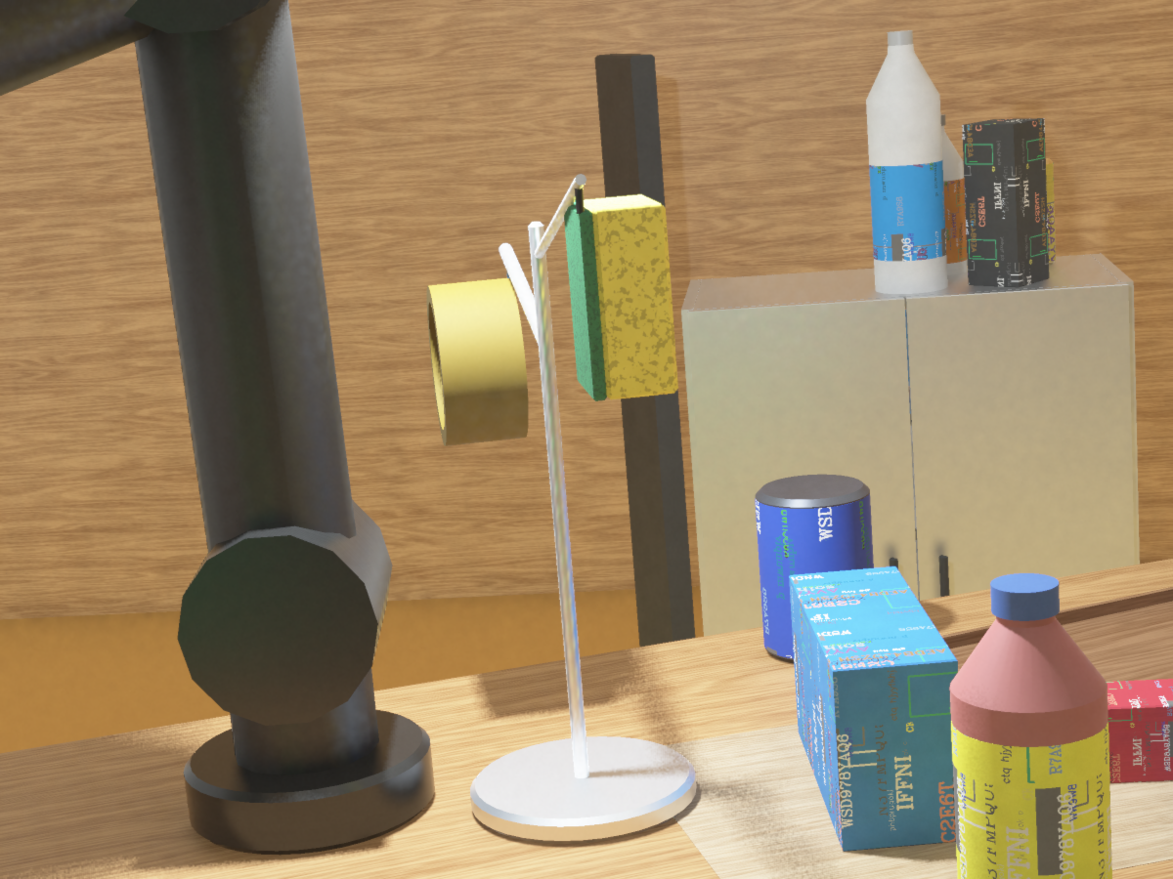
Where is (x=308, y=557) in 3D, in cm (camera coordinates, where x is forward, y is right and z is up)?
(105.4, -14.4, -6.1)

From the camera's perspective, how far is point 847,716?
101.2cm

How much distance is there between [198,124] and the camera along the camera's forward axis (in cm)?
102.3

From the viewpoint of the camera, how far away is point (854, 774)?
3.344 ft

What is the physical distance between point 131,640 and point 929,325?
196.8 centimetres

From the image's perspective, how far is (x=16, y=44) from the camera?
964mm

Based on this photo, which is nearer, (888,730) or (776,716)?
(888,730)

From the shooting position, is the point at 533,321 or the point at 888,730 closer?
the point at 888,730

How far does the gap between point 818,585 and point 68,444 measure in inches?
119.69

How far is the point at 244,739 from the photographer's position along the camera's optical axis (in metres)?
1.11

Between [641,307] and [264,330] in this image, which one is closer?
[641,307]

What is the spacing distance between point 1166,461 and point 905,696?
2.91 metres

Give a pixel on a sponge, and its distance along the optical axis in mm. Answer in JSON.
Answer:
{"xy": [621, 298], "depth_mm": 904}

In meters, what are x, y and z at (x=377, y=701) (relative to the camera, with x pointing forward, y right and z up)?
(1.308, -0.134, -0.168)

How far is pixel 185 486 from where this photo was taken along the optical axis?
396.3 centimetres

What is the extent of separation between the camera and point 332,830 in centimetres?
107.6

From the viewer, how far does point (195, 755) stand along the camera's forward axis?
3.733ft

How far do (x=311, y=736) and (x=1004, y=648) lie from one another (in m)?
0.39
